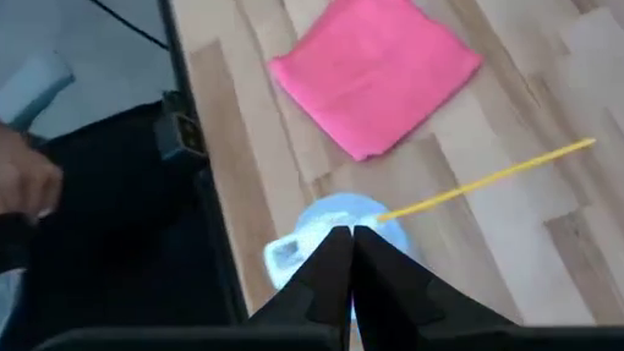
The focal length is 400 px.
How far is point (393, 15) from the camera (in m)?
0.403
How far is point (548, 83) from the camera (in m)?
0.342
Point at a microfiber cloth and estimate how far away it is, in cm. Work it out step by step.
Pixel: (378, 66)
Opposite edges: (316, 122), (425, 15)
Span in the image = √((425 - 316)² + (122 - 15)²) = 153 px
True span ≈ 15.2 cm
Distance from the camera = focal length × true span / span in the image = 400 × 15.2 / 153 = 39.7 cm
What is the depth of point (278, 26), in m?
0.447
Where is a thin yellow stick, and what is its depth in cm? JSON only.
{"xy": [490, 179], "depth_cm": 33.9}
